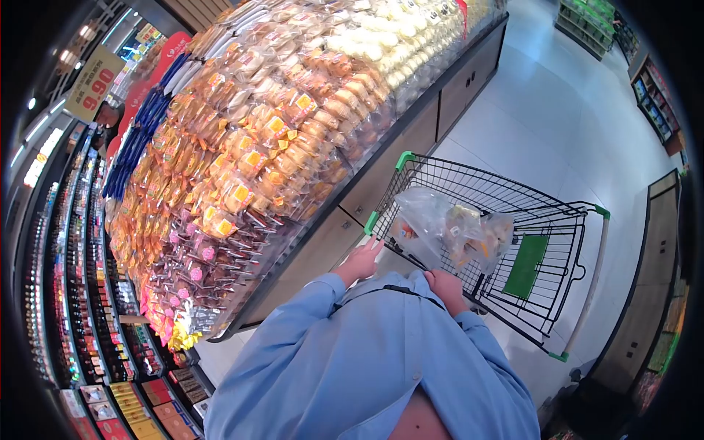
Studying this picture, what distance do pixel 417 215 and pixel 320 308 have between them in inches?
20.62

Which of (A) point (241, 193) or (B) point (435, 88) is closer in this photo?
(A) point (241, 193)

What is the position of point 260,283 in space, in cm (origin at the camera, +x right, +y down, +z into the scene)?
(-39.8, 24.6, 93.2)

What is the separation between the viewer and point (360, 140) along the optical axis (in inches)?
32.76

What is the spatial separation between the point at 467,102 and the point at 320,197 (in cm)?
144.8

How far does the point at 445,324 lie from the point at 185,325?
2.976ft

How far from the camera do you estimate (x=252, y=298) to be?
0.948 m

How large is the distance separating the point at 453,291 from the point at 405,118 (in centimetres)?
75.4

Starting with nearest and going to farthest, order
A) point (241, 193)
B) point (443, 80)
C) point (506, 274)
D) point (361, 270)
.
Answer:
point (241, 193)
point (361, 270)
point (506, 274)
point (443, 80)

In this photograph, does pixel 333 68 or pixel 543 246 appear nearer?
pixel 333 68

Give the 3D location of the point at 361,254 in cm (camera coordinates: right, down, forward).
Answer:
(3.5, 7.8, 67.4)

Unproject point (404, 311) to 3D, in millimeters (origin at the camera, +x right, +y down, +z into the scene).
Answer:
(91, 139, 353)

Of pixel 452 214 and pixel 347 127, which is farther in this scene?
pixel 452 214

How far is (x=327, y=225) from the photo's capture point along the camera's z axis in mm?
1011

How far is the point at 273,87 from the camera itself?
23.23 inches

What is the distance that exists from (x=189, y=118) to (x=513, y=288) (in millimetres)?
1293

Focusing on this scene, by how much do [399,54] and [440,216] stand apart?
644 millimetres

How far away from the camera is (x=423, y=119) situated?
1054 millimetres

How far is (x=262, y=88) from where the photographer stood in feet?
1.951

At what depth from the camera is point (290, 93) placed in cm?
56.7

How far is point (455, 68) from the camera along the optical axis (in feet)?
3.009

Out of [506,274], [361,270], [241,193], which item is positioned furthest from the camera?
[506,274]

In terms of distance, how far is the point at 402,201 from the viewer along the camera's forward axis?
78.5 centimetres
